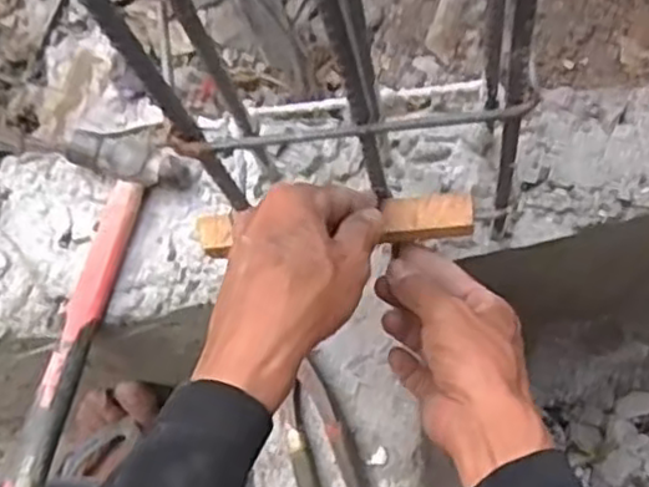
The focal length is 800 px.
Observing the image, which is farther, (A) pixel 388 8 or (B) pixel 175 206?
(A) pixel 388 8

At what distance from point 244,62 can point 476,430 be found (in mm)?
569

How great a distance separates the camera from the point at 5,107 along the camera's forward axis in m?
0.895

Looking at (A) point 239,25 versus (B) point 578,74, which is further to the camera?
(A) point 239,25

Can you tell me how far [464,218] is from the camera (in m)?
0.508

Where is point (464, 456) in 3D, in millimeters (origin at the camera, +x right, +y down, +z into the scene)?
(78, 120, 434)

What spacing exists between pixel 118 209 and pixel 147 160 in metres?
0.044

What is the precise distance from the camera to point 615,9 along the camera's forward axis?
0.867 metres

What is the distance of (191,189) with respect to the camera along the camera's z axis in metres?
0.670

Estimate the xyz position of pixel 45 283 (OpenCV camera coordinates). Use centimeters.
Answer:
(-21.3, 3.4, 66.2)

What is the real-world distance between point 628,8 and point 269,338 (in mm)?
672

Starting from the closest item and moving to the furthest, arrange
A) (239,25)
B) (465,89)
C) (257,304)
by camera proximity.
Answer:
(257,304)
(465,89)
(239,25)

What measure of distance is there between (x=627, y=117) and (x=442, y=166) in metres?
0.152

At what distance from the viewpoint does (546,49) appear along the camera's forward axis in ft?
2.761

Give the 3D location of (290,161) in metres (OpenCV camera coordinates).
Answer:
(-0.025, -0.064, 0.663)

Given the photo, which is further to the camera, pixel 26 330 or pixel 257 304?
pixel 26 330

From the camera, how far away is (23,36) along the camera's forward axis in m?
0.927

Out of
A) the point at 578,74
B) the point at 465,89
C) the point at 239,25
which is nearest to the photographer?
the point at 465,89

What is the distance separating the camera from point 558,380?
0.850 meters

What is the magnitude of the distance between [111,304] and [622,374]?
0.538m

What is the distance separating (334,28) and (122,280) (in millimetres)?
362

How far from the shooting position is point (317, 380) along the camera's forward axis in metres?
0.590

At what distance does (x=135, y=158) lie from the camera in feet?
2.142
